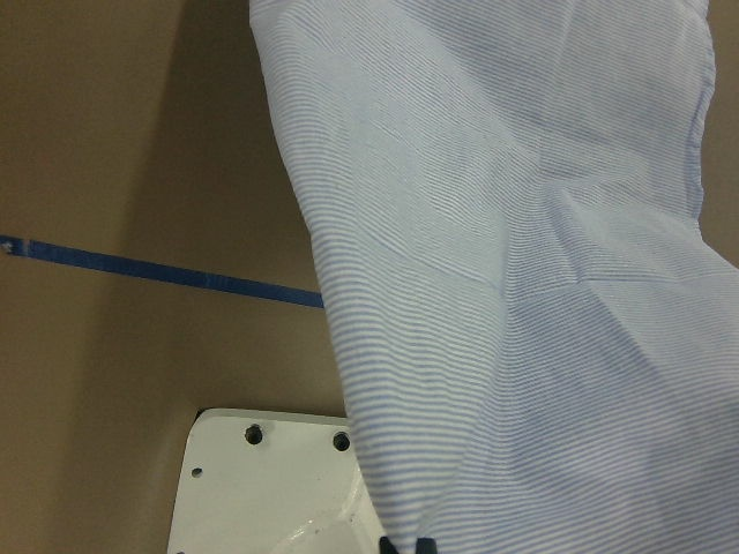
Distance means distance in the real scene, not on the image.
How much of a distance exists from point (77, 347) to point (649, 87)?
42.1cm

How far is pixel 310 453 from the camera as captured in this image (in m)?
0.347

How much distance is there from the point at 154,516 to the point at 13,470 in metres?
0.086

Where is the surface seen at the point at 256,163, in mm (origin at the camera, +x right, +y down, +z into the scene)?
(-68, -70, 323)

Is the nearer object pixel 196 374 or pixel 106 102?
pixel 106 102

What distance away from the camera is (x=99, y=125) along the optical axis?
0.965 feet

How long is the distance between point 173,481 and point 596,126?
0.372 metres

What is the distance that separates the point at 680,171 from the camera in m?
0.409

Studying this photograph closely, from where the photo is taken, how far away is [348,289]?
0.172 meters

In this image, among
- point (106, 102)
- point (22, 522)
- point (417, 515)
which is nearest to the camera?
point (417, 515)

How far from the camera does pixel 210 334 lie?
1.097 feet

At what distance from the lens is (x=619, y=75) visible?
0.379 m

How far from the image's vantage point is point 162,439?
0.333 m

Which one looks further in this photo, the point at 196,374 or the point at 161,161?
the point at 196,374

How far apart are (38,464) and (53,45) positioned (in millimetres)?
235

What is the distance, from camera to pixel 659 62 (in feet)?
1.276

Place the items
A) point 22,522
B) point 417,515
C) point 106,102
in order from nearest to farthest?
point 417,515 → point 106,102 → point 22,522

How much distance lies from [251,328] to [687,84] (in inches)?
14.31

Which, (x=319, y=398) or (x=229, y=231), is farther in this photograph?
(x=319, y=398)

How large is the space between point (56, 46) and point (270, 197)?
0.446ft

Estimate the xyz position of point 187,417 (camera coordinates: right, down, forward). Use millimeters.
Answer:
(-114, 86, 335)

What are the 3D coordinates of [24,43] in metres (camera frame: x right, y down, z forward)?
(-0.179, -0.123, 0.277)

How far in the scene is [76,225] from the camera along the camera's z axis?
0.984ft
